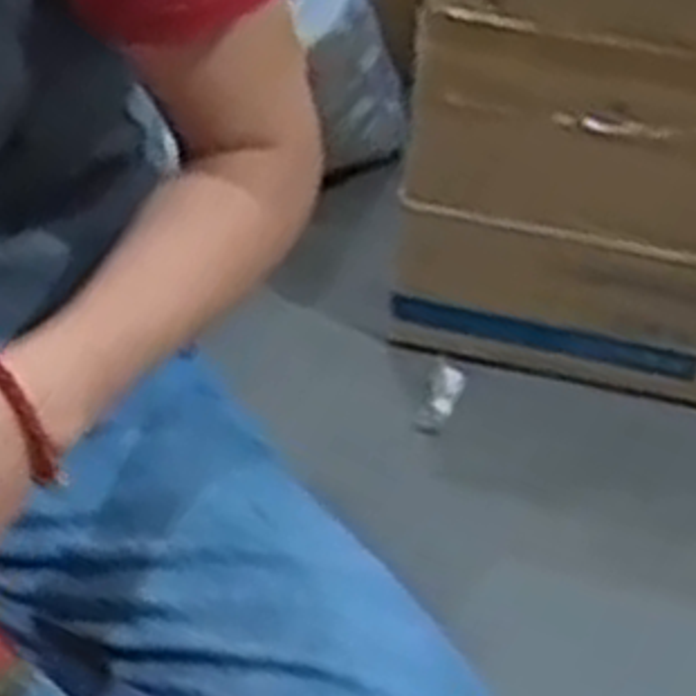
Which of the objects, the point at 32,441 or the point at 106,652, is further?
the point at 106,652

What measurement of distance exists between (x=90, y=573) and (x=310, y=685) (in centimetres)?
13.7

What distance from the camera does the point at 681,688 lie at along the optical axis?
1.472 m

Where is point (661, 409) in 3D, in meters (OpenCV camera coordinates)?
(0.274, 0.054, 1.487)

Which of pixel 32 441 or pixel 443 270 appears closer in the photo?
pixel 32 441

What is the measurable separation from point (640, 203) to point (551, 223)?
0.266ft

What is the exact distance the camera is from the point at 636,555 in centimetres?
142.9

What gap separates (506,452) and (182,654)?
2.362ft

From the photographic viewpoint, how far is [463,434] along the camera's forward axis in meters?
1.487

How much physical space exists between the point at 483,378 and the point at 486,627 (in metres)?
0.226

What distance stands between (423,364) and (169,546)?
780 millimetres

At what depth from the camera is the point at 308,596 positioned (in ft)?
2.524

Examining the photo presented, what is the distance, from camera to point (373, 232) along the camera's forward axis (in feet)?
5.476

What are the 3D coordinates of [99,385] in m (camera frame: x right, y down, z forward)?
(-0.106, 0.016, 0.726)

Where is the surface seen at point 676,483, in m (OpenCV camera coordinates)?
(0.282, 0.117, 1.456)

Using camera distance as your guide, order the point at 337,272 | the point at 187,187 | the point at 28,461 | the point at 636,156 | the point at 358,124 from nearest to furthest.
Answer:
the point at 28,461, the point at 187,187, the point at 636,156, the point at 337,272, the point at 358,124

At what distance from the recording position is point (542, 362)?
1.539 meters

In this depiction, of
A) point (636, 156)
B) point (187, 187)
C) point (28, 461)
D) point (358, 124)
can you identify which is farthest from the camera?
point (358, 124)

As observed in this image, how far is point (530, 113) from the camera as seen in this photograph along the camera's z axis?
142.3 centimetres

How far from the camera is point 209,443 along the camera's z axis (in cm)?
86.7

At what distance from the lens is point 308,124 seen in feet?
2.608

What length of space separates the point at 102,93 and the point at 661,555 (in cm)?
78.6

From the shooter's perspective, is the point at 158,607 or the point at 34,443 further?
the point at 158,607
